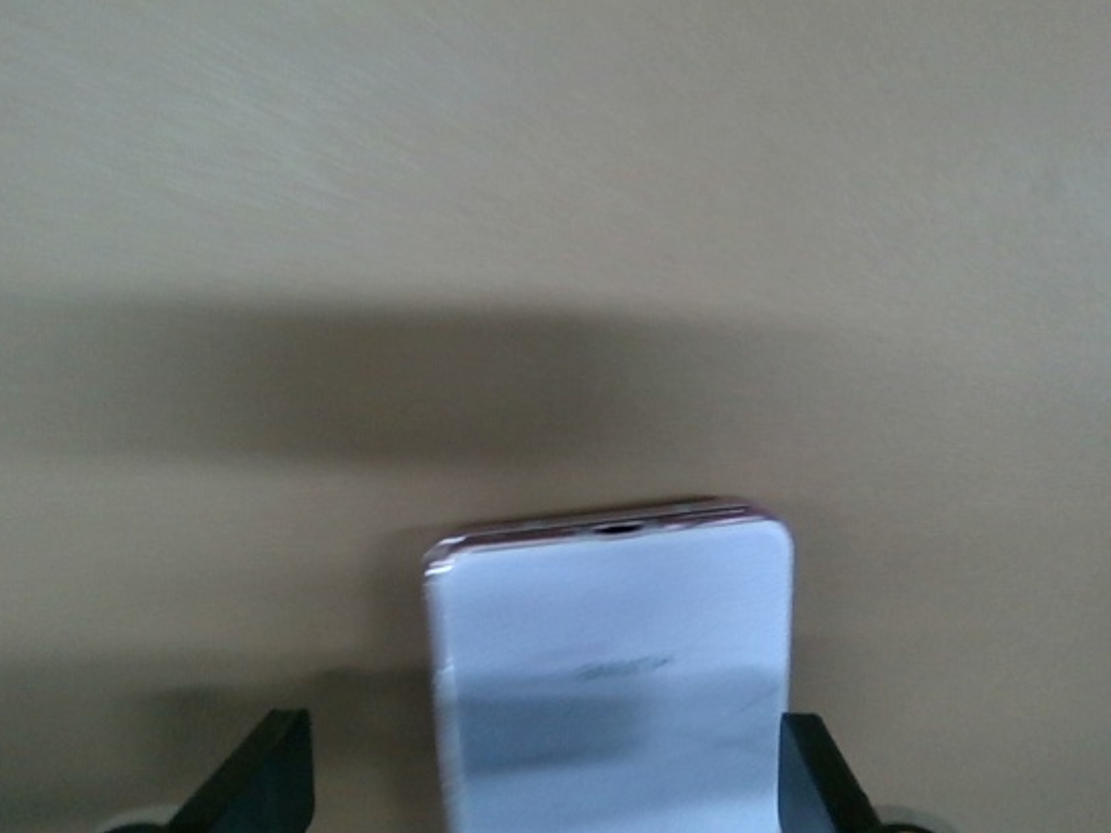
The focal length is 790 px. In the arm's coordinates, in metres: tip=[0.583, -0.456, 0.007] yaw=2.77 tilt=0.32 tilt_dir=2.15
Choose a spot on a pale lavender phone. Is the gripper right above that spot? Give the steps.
Pale lavender phone: at (611, 717)
Spot straight below the gripper: (546, 730)
Offset right in the picture ~ 0.012 m
Offset up in the picture ~ 0.006 m
Picture right, in the arm's axes = (cos(yaw), sin(yaw)) = (cos(2.77), sin(2.77)) = (-0.932, 0.363)
Picture up, in the arm's axes = (-sin(yaw), cos(yaw)) = (-0.363, -0.932)
Move = offset right * picture right + offset up * picture up = 0.012 * (-0.932, 0.363) + 0.006 * (-0.363, -0.932) = (-0.013, -0.001) m
Target = tip + move = (0.583, -0.456) + (-0.013, -0.001) = (0.570, -0.457) m
Distance to move = sqrt((-0.013)**2 + (-0.001)**2) = 0.013 m
Lined up (within 0.02 m)? 0.013 < 0.02, so yes
